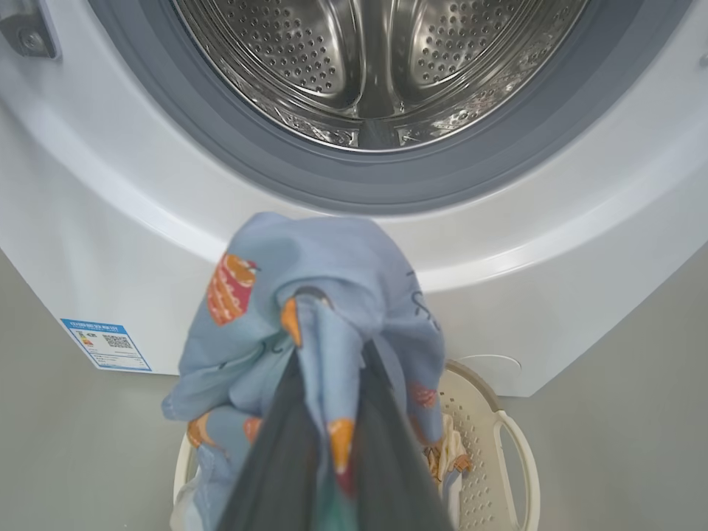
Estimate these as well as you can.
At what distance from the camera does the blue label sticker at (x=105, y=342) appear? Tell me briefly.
I'd say 0.382 m.

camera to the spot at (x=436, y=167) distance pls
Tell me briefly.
0.262 m, roughly.

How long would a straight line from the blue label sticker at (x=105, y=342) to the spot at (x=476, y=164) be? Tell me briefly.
It's about 0.409 m.

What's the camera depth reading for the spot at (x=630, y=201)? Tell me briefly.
0.252 m, roughly.

